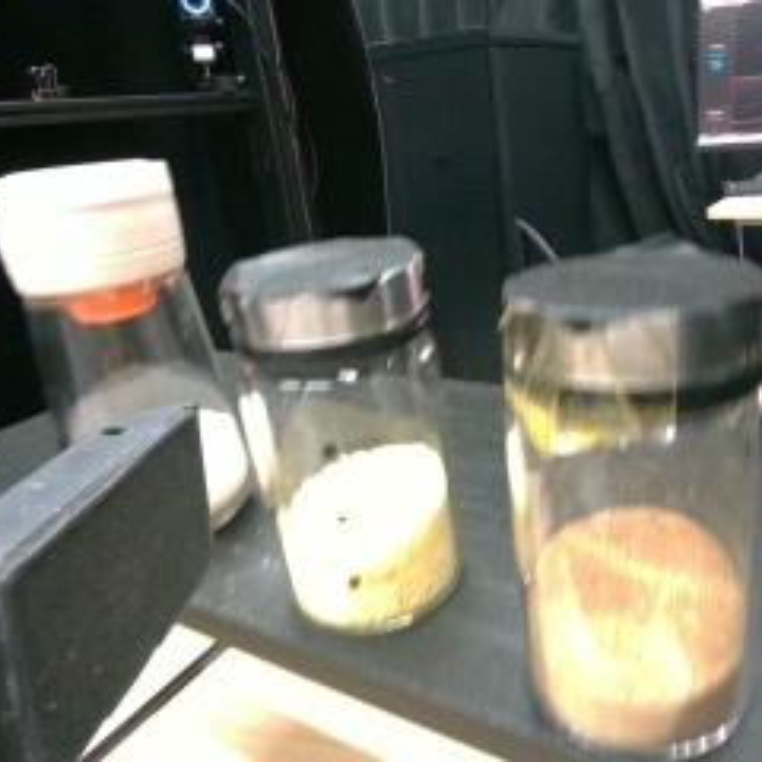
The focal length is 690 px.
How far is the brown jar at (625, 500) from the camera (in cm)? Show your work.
Actual size ~ 5.0 cm
Edges: (512, 500), (757, 500)
Apparent size = 757 - 512 = 245 px
Distance = focal length * actual size / apparent size = 690 * 5.0 / 245 = 14.1 cm
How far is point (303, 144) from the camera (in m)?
1.599
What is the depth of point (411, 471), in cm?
19.2
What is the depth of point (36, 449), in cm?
36.2
